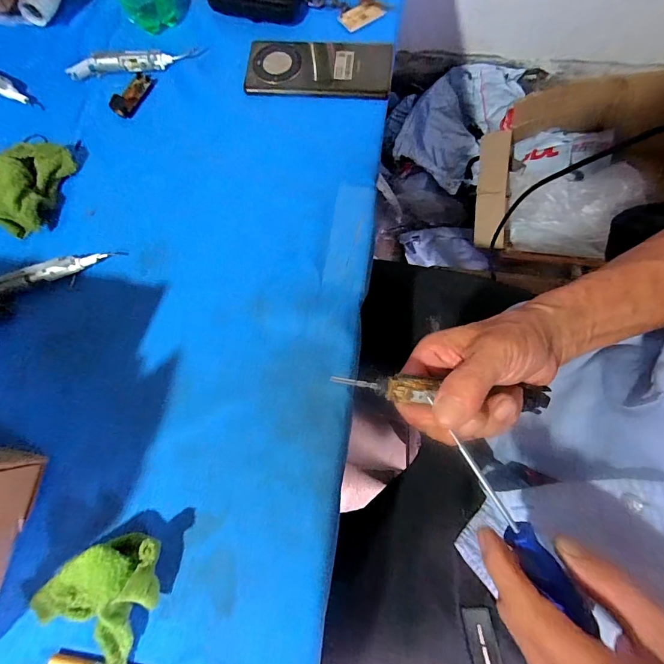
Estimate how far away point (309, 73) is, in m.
0.407
